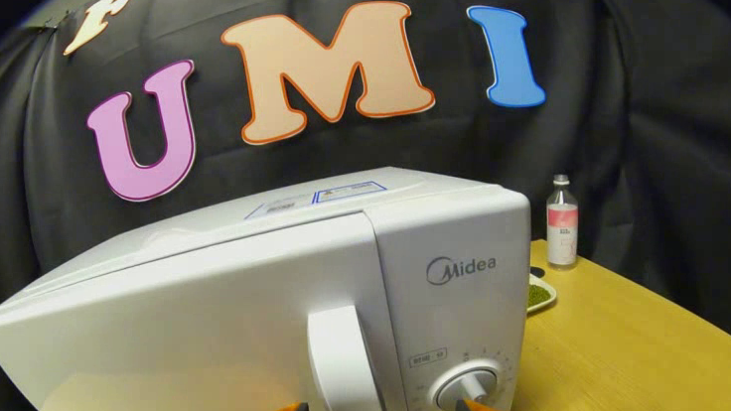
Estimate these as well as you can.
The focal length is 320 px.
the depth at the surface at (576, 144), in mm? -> I'd estimate 607 mm.
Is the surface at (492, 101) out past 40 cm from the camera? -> yes
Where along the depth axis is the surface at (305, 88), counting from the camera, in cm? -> That's 55.5 cm.
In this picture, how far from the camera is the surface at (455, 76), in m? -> Approximately 0.574 m.
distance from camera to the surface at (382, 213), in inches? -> Close to 4.7 in.
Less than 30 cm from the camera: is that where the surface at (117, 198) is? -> no
